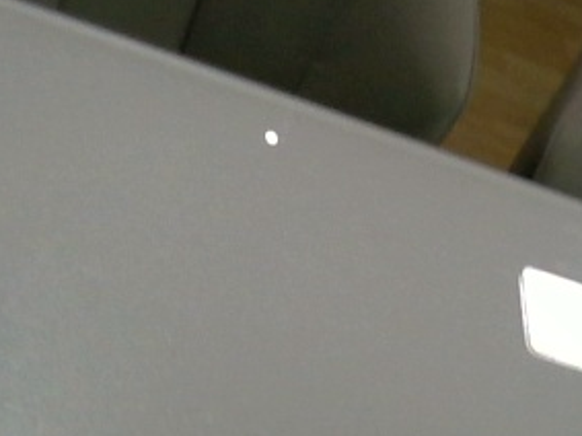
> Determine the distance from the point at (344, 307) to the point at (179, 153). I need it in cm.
The actual distance between the point at (344, 307) and the point at (179, 153) is close to 15 cm.
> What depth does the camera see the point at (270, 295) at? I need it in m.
In camera coordinates, the point at (270, 295) has a depth of 0.48 m.
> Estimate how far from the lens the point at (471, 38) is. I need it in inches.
Measured from the camera, the point at (471, 38) is 28 in away.
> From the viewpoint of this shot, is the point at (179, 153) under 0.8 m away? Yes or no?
Yes.
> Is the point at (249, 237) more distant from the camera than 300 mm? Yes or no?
Yes.
